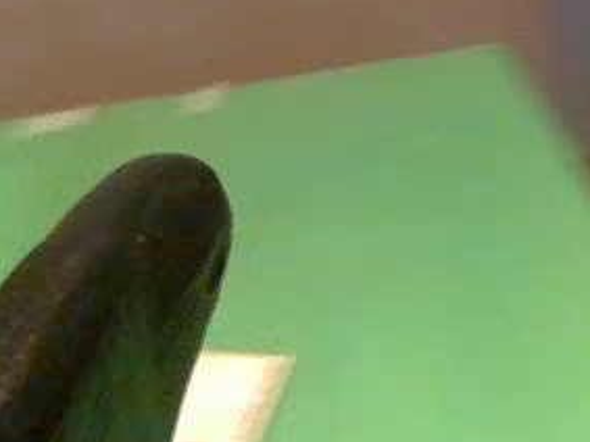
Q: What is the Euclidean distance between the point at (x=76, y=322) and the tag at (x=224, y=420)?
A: 11.9 in
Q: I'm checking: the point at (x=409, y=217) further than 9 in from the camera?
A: yes
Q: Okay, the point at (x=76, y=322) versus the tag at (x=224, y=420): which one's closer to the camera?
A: the point at (x=76, y=322)
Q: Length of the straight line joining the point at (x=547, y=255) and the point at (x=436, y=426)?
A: 4.6 in
